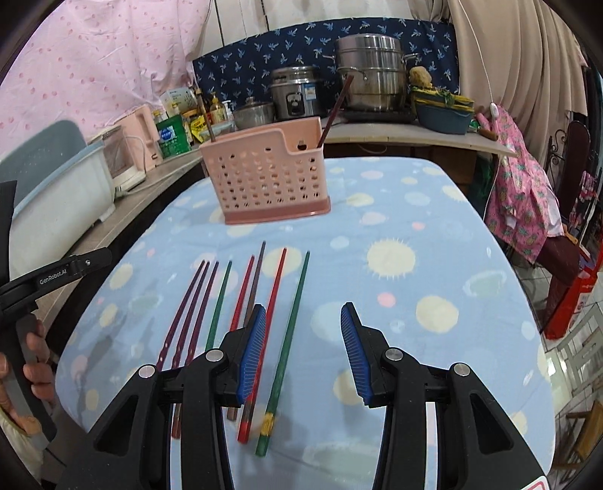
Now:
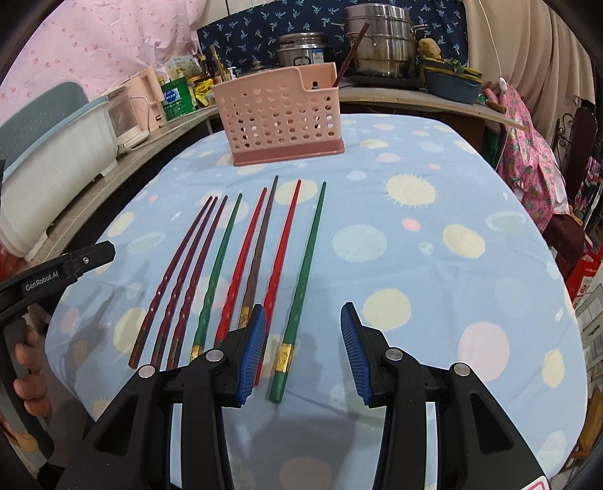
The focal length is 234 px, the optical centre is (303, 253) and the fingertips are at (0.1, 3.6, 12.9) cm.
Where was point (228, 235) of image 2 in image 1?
[219, 307]
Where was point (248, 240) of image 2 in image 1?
[237, 313]
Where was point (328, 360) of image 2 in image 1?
[305, 429]
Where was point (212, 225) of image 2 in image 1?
[205, 295]
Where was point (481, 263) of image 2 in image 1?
[451, 336]
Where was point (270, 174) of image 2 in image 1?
[258, 239]
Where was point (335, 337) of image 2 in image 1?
[310, 409]
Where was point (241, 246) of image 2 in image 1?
[231, 320]
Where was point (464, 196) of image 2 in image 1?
[445, 259]
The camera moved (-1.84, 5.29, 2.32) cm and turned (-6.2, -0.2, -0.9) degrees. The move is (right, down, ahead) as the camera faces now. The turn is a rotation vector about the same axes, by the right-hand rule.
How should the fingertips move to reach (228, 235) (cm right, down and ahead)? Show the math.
Match in image 1: (219, 307)
Lens distortion: too large to triangulate
Depth ≈ 23.9 cm
Right of the camera ≈ -7.9 cm
Down from the camera ≈ -1.9 cm
Offset = (right, down, depth) − fingertips = (-7.9, -1.9, 23.9) − (0.1, 3.6, 12.9) = (-8.0, -5.5, 11.0) cm
Between the fingers? no
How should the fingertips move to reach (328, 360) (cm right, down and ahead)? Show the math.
Match in image 1: (305, 429)
Lens distortion: too large to triangulate
Depth ≈ 14.0 cm
Right of the camera ≈ 1.6 cm
Down from the camera ≈ 6.9 cm
Offset = (right, down, depth) − fingertips = (1.6, 6.9, 14.0) − (0.1, 3.6, 12.9) = (1.5, 3.3, 1.1) cm
Between the fingers? no
